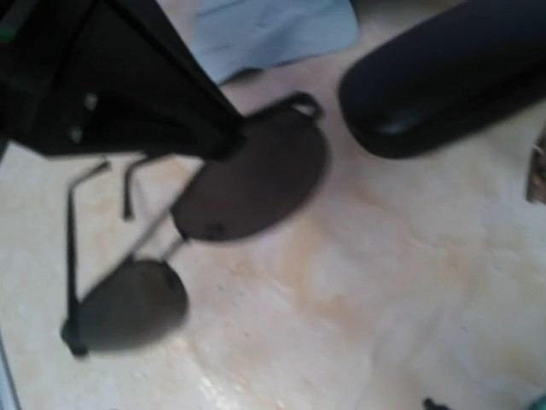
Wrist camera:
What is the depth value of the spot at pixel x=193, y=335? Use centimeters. 22.2 centimeters
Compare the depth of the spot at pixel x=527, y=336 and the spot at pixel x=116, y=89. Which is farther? the spot at pixel x=527, y=336
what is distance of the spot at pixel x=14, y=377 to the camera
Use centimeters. 26.4 centimeters
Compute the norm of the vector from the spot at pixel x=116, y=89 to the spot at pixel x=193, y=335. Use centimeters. 13.9 centimeters
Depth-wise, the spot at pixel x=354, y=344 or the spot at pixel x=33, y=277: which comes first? the spot at pixel x=354, y=344
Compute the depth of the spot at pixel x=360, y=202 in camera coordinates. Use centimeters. 21.5 centimeters
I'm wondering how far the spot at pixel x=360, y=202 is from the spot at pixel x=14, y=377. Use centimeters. 25.7 centimeters
